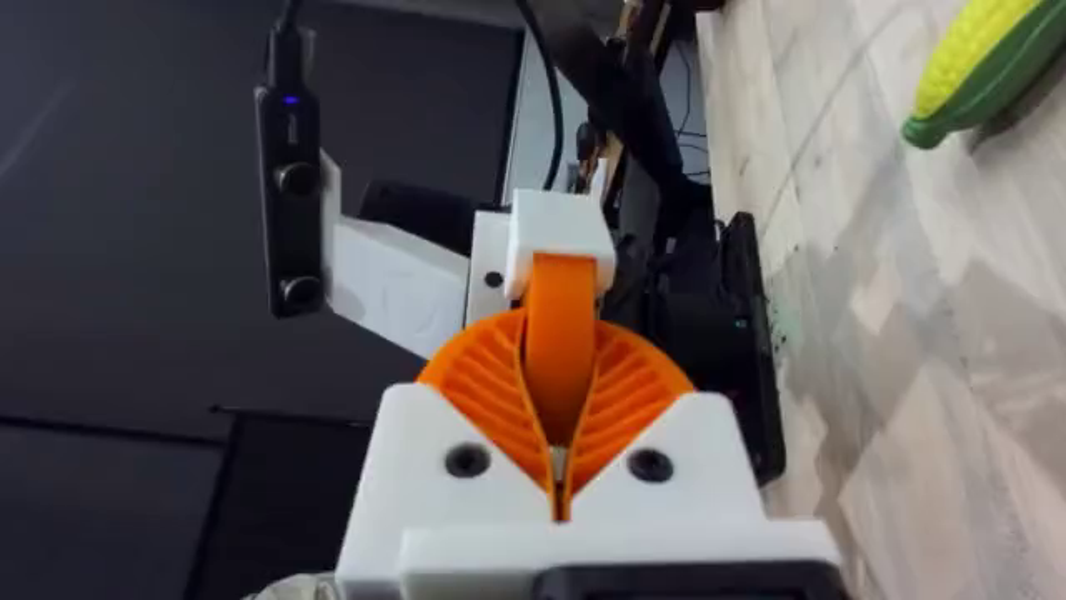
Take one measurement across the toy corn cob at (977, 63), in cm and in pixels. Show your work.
Actual size ≈ 3.4 cm
Edge pixels: (945, 35), (1017, 99)
Size in pixels = √((1017 − 945)² + (99 − 35)²) = 96 px
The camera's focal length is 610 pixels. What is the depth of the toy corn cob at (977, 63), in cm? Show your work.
Depth = focal length × actual size ÷ size in pixels = 610 × 3.4 ÷ 96 = 21.6 cm
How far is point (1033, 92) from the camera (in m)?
0.22
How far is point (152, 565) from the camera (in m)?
2.09
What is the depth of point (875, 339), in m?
0.30
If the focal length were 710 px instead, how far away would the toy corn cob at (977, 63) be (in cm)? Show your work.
Depth = focal length × actual size ÷ size in pixels = 710 × 3.4 ÷ 96 = 25.1 cm
